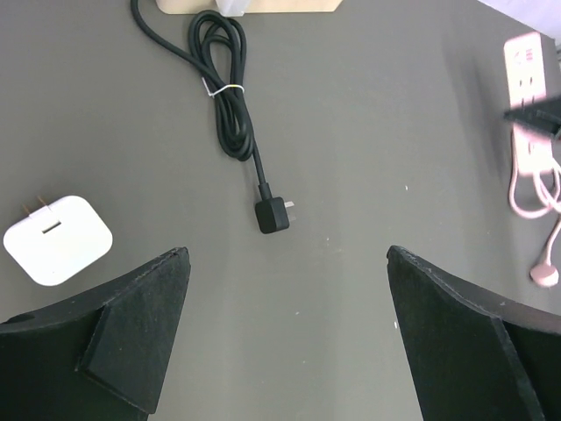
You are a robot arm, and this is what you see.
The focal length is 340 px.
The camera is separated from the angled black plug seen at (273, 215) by 343mm.
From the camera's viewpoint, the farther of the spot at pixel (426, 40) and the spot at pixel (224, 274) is the spot at pixel (426, 40).
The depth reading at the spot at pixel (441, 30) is 589mm.
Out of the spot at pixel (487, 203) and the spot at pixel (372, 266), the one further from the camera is the spot at pixel (487, 203).
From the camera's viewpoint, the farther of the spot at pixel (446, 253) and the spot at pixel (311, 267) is the spot at pixel (446, 253).
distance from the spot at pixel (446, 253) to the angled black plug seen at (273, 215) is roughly 294mm
